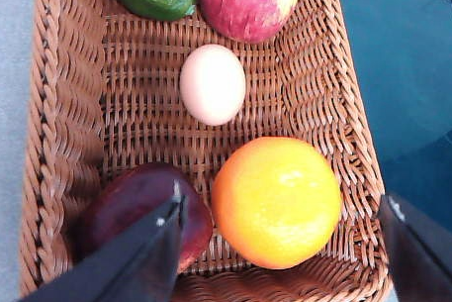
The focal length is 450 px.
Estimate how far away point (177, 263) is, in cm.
11.6
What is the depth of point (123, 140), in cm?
29.2
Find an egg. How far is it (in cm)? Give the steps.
Position in the image: (212, 85)
Edges: (212, 44), (212, 126)
Size in the image = 126 - 44 = 82 px
Real size: about 5.6 cm
Depth = focal length * real size / size in the image = 450 * 5.6 / 82 = 30.7 cm
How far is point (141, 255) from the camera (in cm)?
9.3
